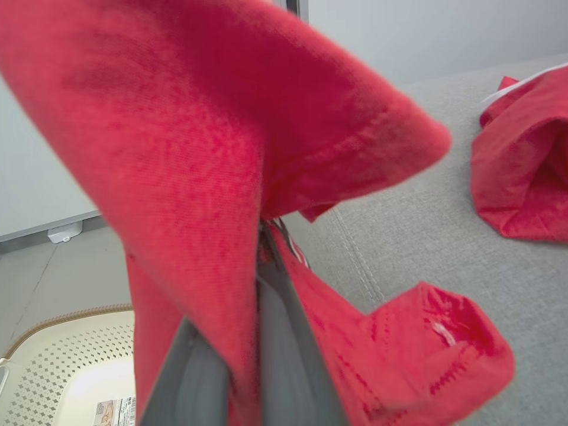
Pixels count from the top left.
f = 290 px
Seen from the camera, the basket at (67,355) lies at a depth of 47.0 centimeters.
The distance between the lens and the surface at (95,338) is 47.2 centimeters.
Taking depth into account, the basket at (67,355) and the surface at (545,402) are 63.6 centimeters apart.
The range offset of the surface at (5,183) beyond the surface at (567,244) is 42.7 centimeters.
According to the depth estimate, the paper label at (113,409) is 46.1 centimeters from the camera.
